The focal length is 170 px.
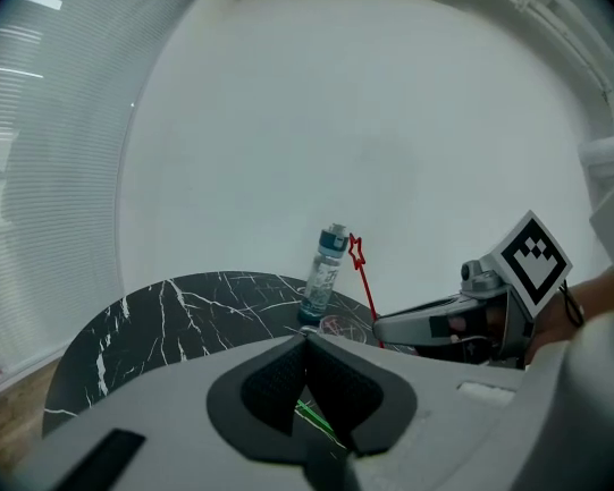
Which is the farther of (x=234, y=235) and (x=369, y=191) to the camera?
(x=234, y=235)

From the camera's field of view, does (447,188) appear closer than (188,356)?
No

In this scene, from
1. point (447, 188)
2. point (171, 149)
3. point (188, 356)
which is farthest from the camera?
point (171, 149)

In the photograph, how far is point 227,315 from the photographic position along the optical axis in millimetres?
370

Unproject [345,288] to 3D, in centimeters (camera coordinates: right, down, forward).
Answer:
(17.0, 19.0, 73.1)

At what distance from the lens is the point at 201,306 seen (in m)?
0.368

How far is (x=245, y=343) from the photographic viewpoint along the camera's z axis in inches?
12.18

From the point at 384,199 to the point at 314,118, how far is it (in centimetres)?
45.7

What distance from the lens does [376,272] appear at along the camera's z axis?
0.693 m

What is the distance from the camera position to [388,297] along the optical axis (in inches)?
27.29

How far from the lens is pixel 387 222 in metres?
0.659

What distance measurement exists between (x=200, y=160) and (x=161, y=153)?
295 millimetres

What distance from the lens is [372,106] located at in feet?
1.953

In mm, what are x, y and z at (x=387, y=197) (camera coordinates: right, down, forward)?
(327, -194, 647)

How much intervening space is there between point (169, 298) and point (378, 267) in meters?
0.729

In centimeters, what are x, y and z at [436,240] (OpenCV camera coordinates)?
(54.6, -2.0, 62.5)

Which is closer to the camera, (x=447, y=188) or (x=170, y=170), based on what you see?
(x=447, y=188)

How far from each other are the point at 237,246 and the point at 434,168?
36.74 inches

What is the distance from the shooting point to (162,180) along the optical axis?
0.739m

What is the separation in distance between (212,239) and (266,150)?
48.9 cm

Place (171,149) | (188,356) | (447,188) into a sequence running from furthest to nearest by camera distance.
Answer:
1. (171,149)
2. (447,188)
3. (188,356)

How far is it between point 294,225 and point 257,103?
2.020ft

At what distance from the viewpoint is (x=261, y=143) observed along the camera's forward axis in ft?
2.252
